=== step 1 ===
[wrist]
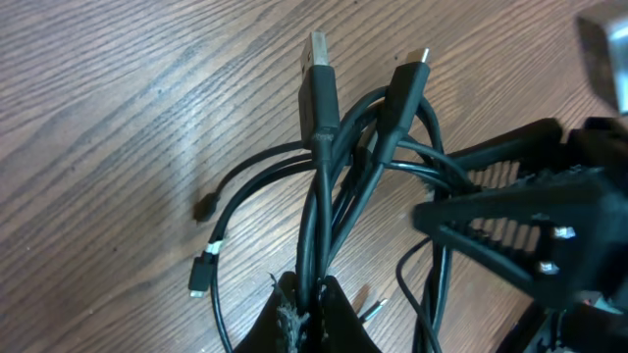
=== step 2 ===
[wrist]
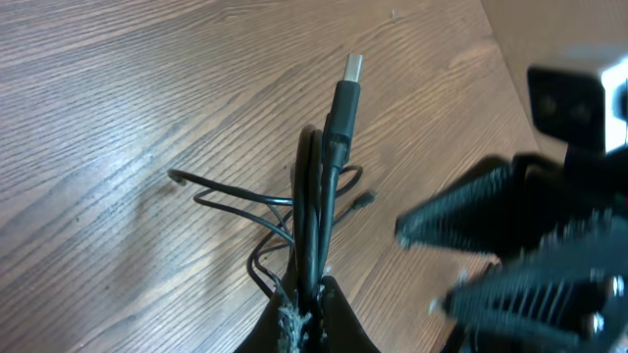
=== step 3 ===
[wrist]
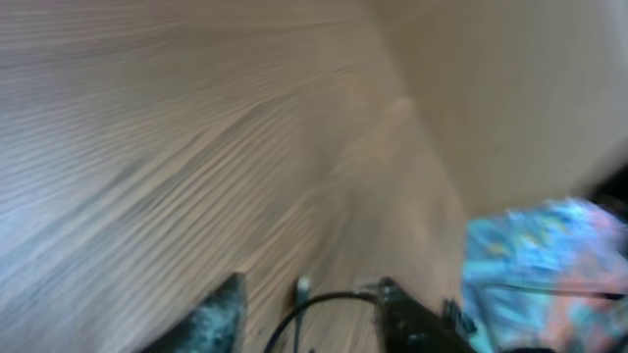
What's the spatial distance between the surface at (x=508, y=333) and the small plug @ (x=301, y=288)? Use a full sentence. The straight-line distance between the surface at (x=508, y=333) and the small plug @ (x=301, y=288) is 1093 mm.
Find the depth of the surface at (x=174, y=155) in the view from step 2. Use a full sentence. By my estimate, the surface at (x=174, y=155) in the view from step 2 is 314 mm from the camera.
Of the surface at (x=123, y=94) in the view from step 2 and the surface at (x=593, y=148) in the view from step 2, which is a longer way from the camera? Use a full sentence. Comparing the surface at (x=123, y=94) in the view from step 2 with the surface at (x=593, y=148) in the view from step 2, the object at greater depth is the surface at (x=123, y=94) in the view from step 2.
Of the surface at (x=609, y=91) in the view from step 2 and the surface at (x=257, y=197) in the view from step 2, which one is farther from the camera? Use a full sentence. Measured from the camera, the farther of the surface at (x=257, y=197) in the view from step 2 and the surface at (x=609, y=91) in the view from step 2 is the surface at (x=257, y=197) in the view from step 2.
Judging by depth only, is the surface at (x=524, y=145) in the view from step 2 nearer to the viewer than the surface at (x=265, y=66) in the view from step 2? No.
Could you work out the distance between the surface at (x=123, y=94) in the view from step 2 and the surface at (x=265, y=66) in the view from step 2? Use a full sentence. Measured point to point, the surface at (x=123, y=94) in the view from step 2 and the surface at (x=265, y=66) in the view from step 2 are 162 mm apart.
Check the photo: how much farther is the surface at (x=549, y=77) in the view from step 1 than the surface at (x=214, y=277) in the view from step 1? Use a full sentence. Behind the surface at (x=214, y=277) in the view from step 1, at a greater camera distance, sits the surface at (x=549, y=77) in the view from step 1, by 189 mm.
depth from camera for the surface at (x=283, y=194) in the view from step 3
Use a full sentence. By my estimate, the surface at (x=283, y=194) in the view from step 3 is 361 mm from the camera.
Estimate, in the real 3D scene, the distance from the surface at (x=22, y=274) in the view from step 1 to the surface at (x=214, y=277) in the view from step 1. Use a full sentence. Taking depth into account, the surface at (x=22, y=274) in the view from step 1 and the surface at (x=214, y=277) in the view from step 1 are 122 mm apart.
